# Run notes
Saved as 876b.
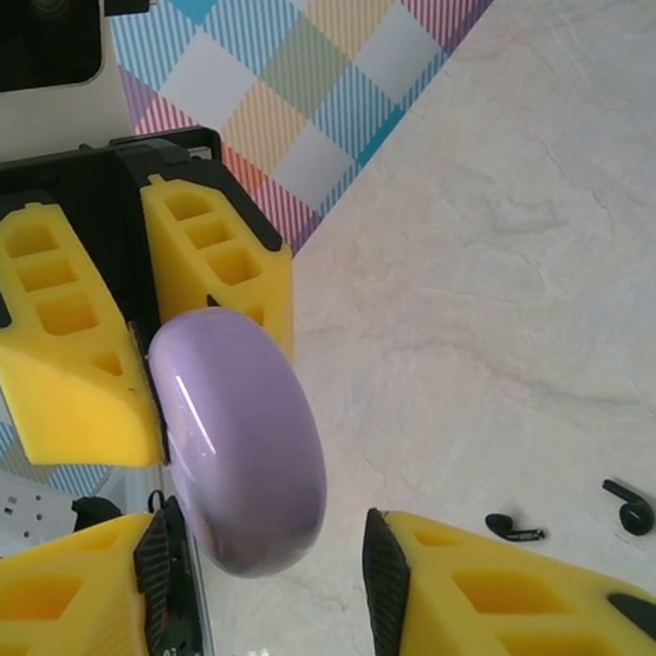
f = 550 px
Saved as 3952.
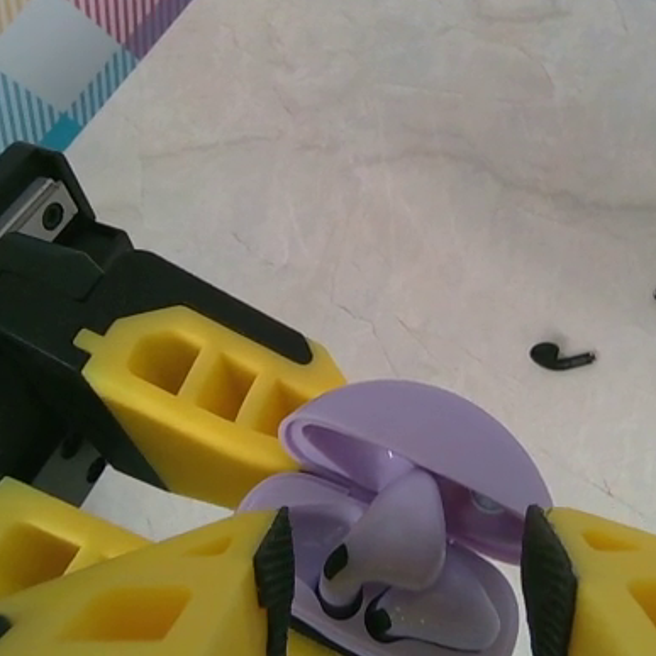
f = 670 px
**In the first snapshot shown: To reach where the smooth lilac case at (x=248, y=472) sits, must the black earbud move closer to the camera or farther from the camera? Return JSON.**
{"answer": "closer"}

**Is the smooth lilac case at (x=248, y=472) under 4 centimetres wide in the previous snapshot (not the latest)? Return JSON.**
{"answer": true}

